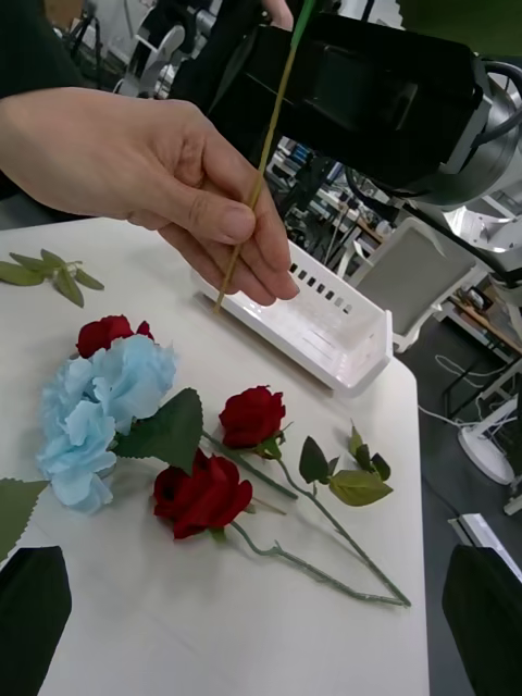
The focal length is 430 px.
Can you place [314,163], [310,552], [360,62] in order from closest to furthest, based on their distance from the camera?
[360,62]
[310,552]
[314,163]

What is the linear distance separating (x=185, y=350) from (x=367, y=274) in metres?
1.780

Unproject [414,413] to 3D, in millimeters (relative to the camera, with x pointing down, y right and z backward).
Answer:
(140, 332, -906)

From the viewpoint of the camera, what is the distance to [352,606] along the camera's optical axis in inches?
17.43

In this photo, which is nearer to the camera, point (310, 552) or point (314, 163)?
point (310, 552)

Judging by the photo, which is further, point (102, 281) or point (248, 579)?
point (102, 281)

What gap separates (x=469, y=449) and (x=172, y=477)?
291.0cm

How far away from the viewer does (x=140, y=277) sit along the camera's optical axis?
0.699 metres

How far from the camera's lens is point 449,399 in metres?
3.346

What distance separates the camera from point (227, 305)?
737 mm

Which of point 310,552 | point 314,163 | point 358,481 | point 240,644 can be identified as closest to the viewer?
point 240,644

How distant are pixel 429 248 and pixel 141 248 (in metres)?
1.681

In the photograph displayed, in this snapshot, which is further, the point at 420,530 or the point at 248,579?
the point at 420,530

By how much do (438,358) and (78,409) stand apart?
4.173 metres

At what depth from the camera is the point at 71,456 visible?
341 mm

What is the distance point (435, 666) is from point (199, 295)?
5.071ft

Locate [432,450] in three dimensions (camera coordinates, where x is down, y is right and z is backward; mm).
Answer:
(637, 1077, -2637)

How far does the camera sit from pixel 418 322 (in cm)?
224.2

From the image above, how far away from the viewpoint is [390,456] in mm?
717

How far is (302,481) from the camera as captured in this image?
0.548m

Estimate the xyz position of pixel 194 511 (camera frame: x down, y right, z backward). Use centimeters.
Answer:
(14.2, -5.6, -36.8)

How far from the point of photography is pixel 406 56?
18.6cm

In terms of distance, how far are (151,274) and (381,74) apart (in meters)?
0.583
